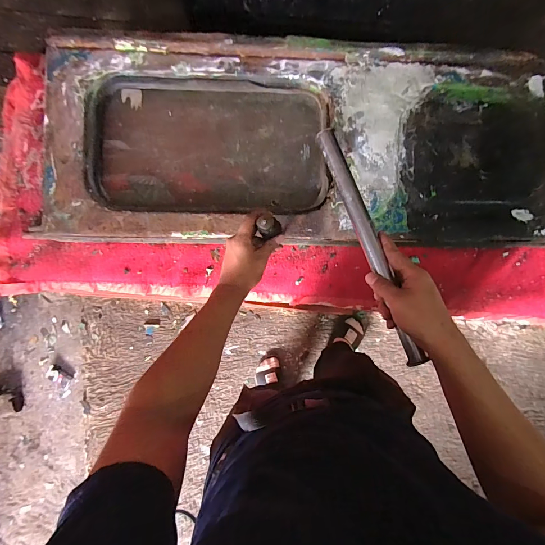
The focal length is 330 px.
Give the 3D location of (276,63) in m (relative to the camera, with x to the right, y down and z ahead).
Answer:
(0.009, -0.398, 0.661)

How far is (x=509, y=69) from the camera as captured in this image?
0.66m

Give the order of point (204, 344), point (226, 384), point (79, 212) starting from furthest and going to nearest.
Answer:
point (226, 384), point (79, 212), point (204, 344)

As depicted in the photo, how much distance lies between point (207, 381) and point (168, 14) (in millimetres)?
793

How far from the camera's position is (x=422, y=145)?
25.89 inches

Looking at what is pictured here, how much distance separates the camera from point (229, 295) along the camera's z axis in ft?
1.61

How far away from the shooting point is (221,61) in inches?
26.05

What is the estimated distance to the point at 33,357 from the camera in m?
1.38

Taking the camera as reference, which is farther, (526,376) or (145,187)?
(526,376)

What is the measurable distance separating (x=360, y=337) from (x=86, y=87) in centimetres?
110.5

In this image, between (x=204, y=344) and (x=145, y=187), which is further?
(x=145, y=187)

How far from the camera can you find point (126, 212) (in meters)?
0.62

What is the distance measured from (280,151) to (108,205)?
0.34 metres

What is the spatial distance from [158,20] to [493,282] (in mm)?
910

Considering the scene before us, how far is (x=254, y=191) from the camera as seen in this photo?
65.3 centimetres

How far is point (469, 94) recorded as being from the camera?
2.183ft

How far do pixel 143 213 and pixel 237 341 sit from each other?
0.80 meters

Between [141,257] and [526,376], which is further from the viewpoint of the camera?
[526,376]

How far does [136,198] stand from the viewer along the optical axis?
64.1 centimetres

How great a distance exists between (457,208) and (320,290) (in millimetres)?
307

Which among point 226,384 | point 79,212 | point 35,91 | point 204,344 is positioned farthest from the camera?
point 226,384

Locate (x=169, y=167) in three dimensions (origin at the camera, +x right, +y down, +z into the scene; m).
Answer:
(-0.197, -0.199, 0.659)

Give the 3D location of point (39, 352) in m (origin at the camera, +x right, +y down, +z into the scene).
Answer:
(-0.968, 0.340, 1.383)
